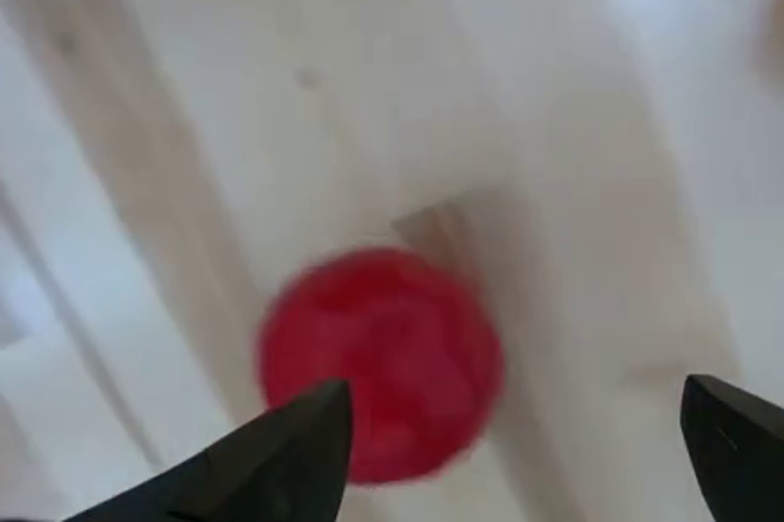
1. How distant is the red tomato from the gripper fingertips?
Approximately 5.6 cm
